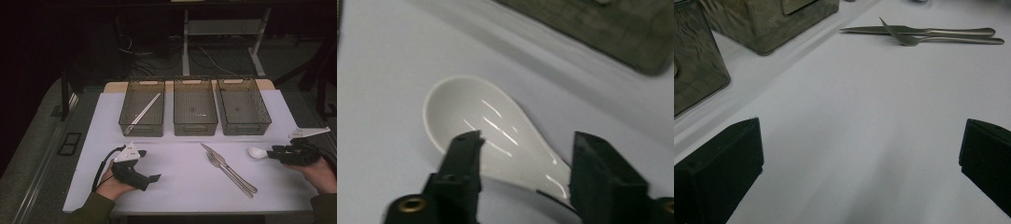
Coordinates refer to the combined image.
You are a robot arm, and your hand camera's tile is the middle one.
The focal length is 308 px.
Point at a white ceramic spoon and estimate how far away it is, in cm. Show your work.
Position in the image: (480, 117)
Endpoints: (483, 175), (521, 109)
Apparent span = sqrt((521 - 483)^2 + (175 - 109)^2) = 76 px
Physical span: about 3.8 cm
Distance = focal length * physical span / apparent span = 308 * 3.8 / 76 = 15.4 cm
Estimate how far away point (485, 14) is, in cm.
19.0
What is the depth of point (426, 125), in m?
0.143
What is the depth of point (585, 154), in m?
0.087
